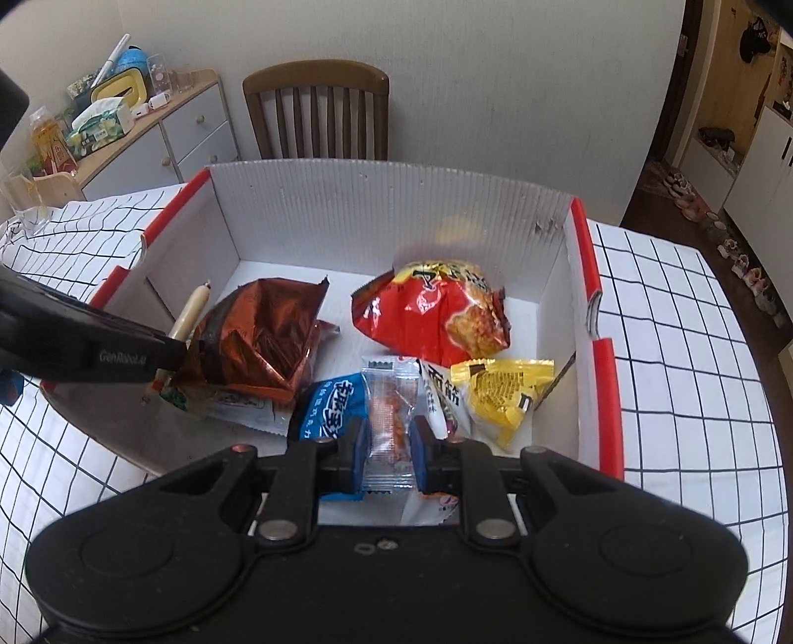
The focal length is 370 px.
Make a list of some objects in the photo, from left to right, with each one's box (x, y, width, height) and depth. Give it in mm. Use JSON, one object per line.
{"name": "white cardboard box", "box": [48, 160, 575, 318], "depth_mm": 289}
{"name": "white drawer cabinet", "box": [83, 127, 96, 74], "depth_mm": 636}
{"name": "white drawer cabinet", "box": [163, 85, 64, 76], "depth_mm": 748}
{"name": "brown foil snack bag", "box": [171, 278, 158, 124], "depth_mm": 186}
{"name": "white drawer cabinet", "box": [178, 121, 59, 60], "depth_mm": 898}
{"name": "wooden chair", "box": [242, 59, 147, 101], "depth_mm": 734}
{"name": "blue snack packet", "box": [287, 373, 81, 69], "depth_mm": 187}
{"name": "red snack bag", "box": [351, 261, 159, 106], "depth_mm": 218}
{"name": "yellow snack packet", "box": [450, 359, 104, 91], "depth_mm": 191}
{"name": "shoe", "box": [669, 178, 24, 19], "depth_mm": 1723}
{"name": "shoe", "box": [681, 207, 23, 16], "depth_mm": 1606}

